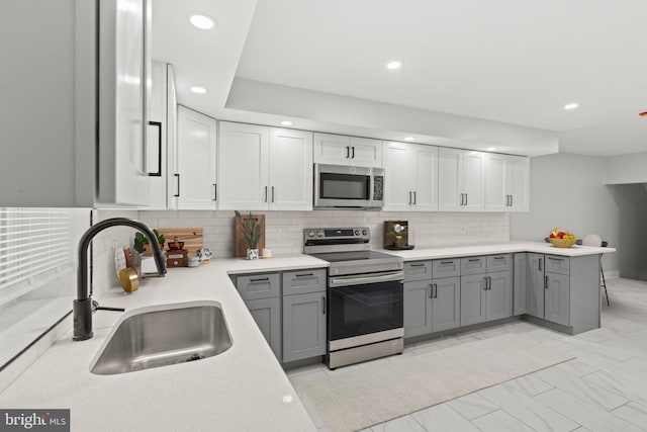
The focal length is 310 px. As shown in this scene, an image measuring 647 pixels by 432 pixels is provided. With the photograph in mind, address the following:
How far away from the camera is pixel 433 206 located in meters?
3.80

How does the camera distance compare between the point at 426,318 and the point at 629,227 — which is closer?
the point at 426,318

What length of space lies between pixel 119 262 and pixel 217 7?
1530 mm

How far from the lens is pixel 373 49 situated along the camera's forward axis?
216 cm

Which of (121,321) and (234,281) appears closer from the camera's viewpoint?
(121,321)

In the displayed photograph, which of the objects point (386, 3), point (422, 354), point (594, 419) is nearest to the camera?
point (386, 3)

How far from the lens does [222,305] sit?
1.54 m

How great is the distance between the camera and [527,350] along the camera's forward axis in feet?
10.3

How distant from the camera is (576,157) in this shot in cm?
586

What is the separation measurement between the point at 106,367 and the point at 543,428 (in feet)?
8.29

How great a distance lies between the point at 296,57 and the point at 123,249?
5.81ft

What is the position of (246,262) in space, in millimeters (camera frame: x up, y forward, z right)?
(-420, 2812, -699)

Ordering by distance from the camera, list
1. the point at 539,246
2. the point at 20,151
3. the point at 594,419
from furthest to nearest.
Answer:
the point at 539,246 > the point at 594,419 > the point at 20,151

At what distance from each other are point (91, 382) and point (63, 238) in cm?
69

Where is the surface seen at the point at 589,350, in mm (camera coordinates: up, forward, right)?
(-1366, 3164, 2707)

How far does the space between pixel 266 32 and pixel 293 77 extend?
2.09 ft

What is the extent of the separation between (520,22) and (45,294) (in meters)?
2.73

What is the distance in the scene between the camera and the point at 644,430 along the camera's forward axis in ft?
6.57

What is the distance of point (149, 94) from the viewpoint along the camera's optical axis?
0.61m

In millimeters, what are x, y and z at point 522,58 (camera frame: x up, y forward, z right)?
(1164, 2299, 1467)

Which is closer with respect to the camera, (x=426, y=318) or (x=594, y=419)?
(x=594, y=419)

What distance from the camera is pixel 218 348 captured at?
1.46 metres

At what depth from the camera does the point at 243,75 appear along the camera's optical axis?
8.33 feet
